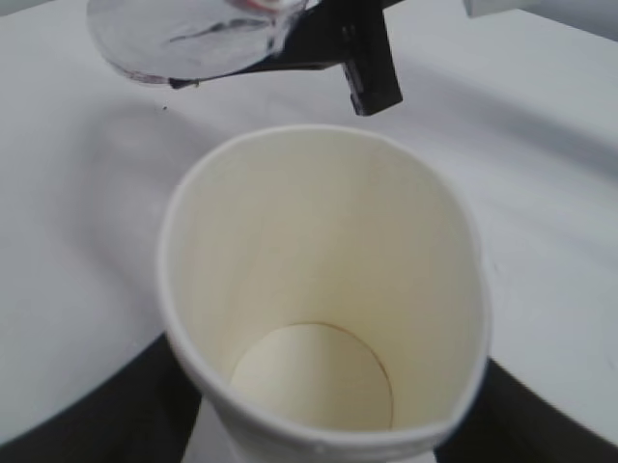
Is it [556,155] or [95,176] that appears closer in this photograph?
[95,176]

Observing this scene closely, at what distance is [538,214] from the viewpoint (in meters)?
0.325

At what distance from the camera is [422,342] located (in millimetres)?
127

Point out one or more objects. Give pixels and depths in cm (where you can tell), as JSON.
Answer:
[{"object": "cup", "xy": [323, 318], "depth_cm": 17.5}, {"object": "tipped bottle", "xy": [193, 34]}]

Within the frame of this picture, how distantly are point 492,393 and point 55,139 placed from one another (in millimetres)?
328

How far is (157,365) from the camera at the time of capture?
0.304ft

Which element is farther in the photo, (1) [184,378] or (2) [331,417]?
(2) [331,417]

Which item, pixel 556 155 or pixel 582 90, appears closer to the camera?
pixel 556 155

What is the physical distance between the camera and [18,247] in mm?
260

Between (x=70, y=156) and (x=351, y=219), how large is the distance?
0.250 m

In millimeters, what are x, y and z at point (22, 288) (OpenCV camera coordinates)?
(-144, 37, 241)

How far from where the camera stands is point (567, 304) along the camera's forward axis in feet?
0.890

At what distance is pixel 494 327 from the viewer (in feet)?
0.835

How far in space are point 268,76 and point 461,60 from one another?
0.200 metres

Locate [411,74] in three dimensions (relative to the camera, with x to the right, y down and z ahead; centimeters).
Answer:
(9.6, -13.2, 44.5)

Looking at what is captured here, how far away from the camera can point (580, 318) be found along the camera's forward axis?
265 millimetres

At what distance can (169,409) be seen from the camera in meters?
0.094

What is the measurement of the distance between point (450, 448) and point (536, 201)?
10.81 inches
